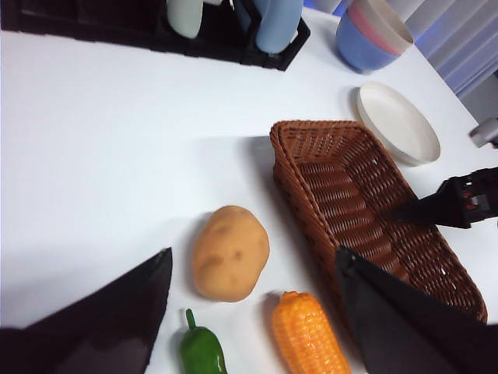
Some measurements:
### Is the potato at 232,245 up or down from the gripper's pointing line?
Down.

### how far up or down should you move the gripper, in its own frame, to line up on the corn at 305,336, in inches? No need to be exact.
Down: 6 inches.

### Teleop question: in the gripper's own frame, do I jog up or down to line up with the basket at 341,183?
Down.

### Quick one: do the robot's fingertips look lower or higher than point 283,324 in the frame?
Higher.

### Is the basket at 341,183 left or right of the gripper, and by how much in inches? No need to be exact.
Right: 5 inches.

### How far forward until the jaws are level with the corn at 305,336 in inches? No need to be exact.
About 4 inches.

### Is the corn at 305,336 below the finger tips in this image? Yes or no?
Yes.

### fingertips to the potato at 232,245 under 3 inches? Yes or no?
No.

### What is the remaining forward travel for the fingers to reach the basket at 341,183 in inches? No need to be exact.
About 14 inches.

